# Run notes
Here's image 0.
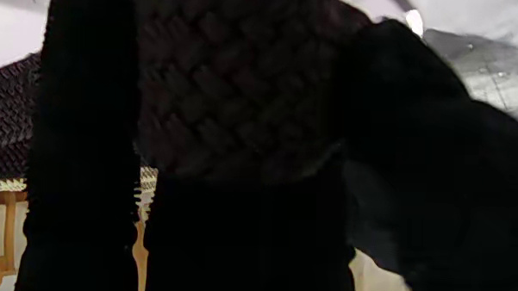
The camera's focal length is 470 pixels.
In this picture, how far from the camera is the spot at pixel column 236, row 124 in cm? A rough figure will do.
8
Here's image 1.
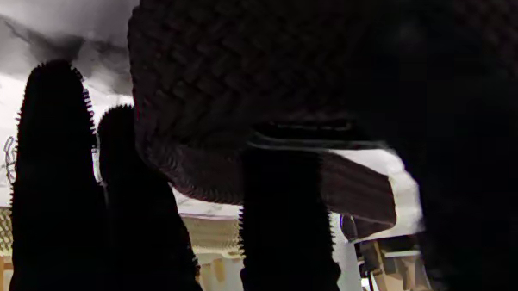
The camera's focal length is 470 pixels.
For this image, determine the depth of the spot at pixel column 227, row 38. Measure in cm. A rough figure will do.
9
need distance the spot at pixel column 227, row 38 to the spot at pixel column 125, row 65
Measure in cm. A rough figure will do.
6
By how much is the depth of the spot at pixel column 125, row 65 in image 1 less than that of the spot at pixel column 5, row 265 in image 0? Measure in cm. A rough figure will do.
56
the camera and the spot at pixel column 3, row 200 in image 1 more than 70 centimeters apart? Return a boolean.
false
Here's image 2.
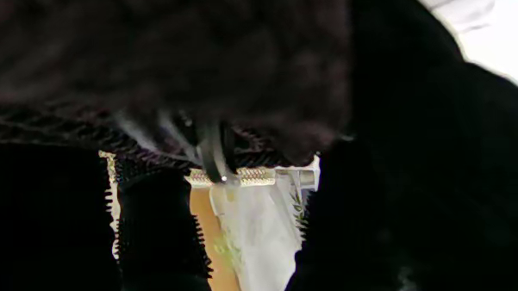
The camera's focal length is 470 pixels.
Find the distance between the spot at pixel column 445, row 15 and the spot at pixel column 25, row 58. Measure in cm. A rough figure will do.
11
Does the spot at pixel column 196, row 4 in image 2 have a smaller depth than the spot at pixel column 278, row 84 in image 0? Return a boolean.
true
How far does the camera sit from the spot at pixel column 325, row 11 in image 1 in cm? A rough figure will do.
9
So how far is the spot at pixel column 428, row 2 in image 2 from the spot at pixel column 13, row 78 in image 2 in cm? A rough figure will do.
10
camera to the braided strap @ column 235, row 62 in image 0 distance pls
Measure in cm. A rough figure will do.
8
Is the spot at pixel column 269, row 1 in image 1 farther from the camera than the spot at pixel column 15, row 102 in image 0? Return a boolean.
false
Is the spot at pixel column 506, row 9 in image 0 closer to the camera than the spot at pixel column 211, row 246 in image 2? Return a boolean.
true
